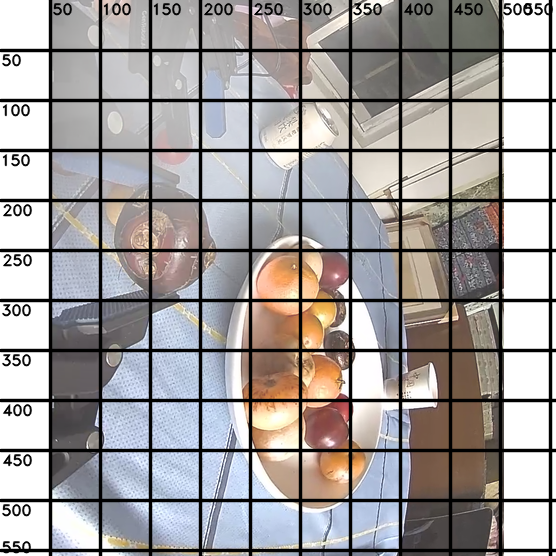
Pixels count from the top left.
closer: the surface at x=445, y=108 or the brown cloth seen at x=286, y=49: the brown cloth seen at x=286, y=49
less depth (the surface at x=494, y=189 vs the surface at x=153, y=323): the surface at x=153, y=323
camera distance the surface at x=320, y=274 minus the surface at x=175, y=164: 65 mm
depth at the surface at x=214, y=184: 257 mm
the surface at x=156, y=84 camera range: 147 mm
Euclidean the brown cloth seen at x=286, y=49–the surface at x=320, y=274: 756 mm
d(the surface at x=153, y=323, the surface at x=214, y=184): 143 mm
